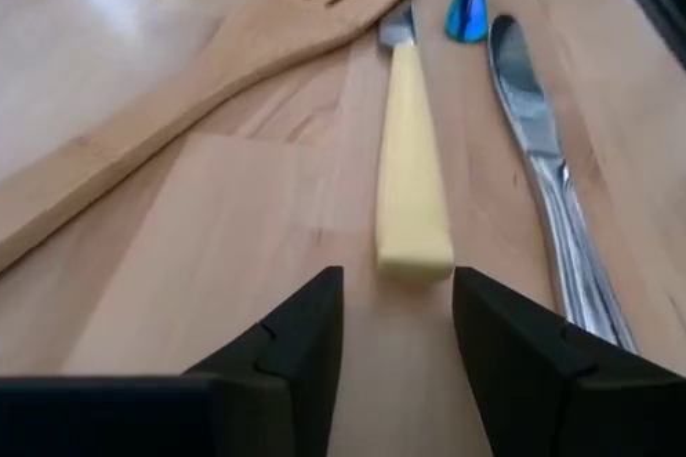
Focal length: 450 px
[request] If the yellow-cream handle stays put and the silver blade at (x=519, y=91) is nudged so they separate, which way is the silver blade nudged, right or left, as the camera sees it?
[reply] right
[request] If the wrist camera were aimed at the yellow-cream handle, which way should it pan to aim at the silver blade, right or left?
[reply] right
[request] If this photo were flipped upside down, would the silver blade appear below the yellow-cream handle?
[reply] yes
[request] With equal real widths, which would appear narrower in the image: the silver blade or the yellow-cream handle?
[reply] the silver blade
